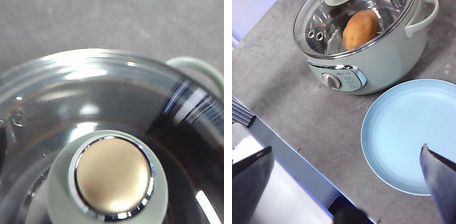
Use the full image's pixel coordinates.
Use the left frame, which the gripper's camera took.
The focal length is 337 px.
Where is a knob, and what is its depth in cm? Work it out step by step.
Location: (110, 176)
Edge pixels: (86, 149), (140, 202)
Span in pixels = sqrt((140 - 86)^2 + (202 - 149)^2) = 76 px
Physical span: about 3.9 cm
Depth = focal length * physical span / span in pixels = 337 * 3.9 / 76 = 17.3 cm
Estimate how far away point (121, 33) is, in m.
0.482
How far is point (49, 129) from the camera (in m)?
0.282
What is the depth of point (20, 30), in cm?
46.3
